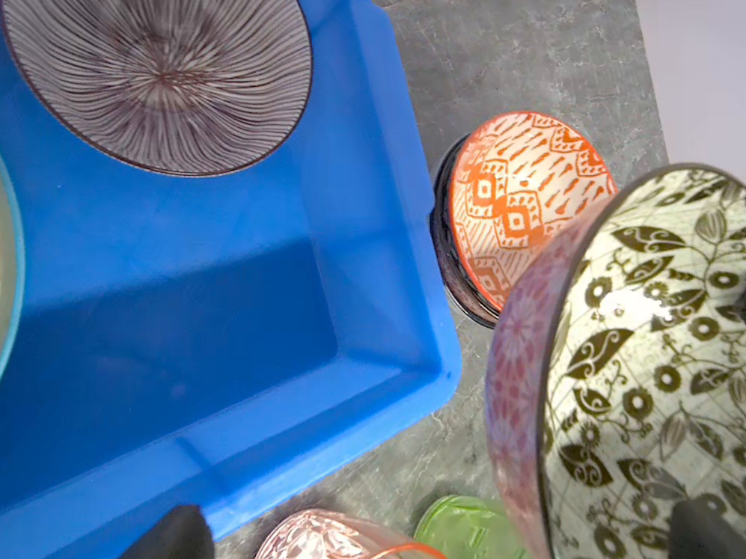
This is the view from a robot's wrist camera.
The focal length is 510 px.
- Based on the image, should the gripper go right or left to line up with the smooth blue plastic bin at <237, 343>?
- left
- Down or up in the picture: which way must the black-and-cream leaf-patterned bowl at <153, 19> go to end up at the smooth blue plastic bin at <237, 343>?
- down
- Would a leftward move of the gripper carry it away from the black-and-cream leaf-patterned bowl at <153, 19>? (yes/no)
- no
